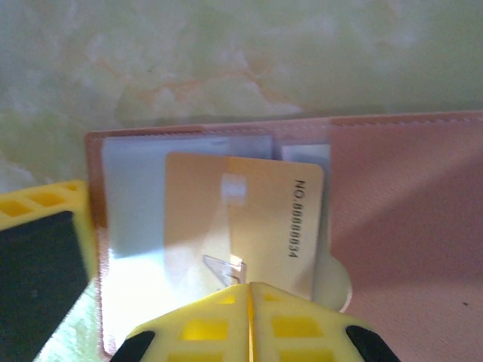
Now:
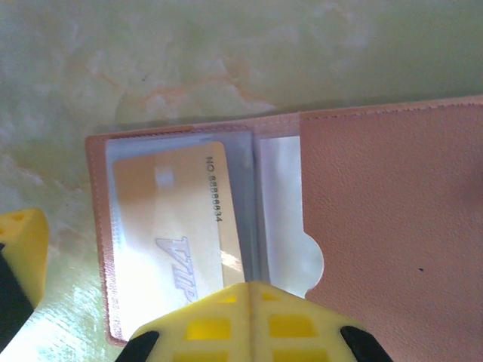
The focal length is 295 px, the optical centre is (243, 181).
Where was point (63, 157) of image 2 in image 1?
[56, 154]
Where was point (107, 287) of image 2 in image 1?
[101, 298]
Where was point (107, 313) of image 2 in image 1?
[101, 327]
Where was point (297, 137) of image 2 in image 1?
[327, 145]
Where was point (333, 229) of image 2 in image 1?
[364, 252]
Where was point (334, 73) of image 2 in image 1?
[375, 74]
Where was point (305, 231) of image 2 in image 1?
[331, 254]
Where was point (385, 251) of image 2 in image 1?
[422, 280]
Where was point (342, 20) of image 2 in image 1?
[388, 12]
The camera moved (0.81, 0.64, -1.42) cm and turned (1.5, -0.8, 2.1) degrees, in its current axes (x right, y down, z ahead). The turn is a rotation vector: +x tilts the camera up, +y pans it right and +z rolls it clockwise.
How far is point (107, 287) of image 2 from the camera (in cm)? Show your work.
Same point in image 1: (101, 298)
Lens distortion: small
Without the rotation = (101, 298) rotated by (-1.5, 0.8, -2.1) degrees = (109, 311)
Parallax in y = 311 - 287 = 24 px
Pixels from centre = 311 - 181 = 130 px
Depth = (focal length * move down - pixels from centre * move ahead) / parallax = (295 * 0.64 - 130 * (-1.42)) / 24 = (188.8 - (-184.6)) / 24 = 373.4 / 24 = 15.6 cm
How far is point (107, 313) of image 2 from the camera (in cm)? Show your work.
Same point in image 1: (101, 327)
Lens distortion: small
Without the rotation = (101, 327) rotated by (-1.5, 0.8, -2.1) degrees = (110, 341)
Parallax in y = 341 - 313 = 28 px
Pixels from centre = 341 - 181 = 160 px
Depth = (focal length * move down - pixels from centre * move ahead) / parallax = (295 * 0.64 - 160 * (-1.42)) / 28 = (188.8 - (-227.2)) / 28 = 416 / 28 = 14.9 cm
